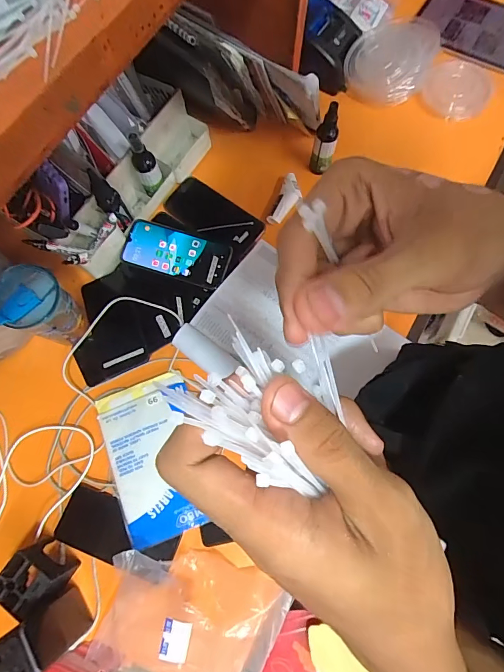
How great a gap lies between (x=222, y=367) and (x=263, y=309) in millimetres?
111

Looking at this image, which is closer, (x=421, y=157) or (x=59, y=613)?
(x=59, y=613)

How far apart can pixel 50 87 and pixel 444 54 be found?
2.582 feet

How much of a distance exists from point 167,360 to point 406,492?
49.4 centimetres

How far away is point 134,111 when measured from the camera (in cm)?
58.6

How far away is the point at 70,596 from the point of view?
494mm

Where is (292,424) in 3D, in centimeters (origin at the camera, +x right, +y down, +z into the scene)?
(1.4, 3.1, 13.2)

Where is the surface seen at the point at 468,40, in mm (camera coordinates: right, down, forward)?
(434, -593, 768)

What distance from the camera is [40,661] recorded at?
39.4cm

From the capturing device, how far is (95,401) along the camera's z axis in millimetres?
583

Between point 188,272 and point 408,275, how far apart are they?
0.50 meters

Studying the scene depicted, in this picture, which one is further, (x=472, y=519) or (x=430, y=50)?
(x=430, y=50)

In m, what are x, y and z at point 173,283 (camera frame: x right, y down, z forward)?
(-0.127, -0.085, 0.618)

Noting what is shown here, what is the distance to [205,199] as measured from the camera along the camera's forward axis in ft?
2.31

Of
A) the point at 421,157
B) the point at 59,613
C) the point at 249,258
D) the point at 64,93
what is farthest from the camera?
the point at 421,157

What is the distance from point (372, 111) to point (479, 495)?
0.72 metres

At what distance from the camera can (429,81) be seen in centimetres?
70.0

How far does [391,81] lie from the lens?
68.7 centimetres

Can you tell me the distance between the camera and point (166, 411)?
0.57 meters

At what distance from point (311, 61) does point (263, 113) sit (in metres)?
0.12

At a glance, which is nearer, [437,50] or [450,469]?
[450,469]

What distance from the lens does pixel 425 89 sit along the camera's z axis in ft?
2.29

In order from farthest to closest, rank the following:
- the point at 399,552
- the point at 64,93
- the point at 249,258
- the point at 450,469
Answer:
the point at 249,258 > the point at 450,469 > the point at 64,93 > the point at 399,552
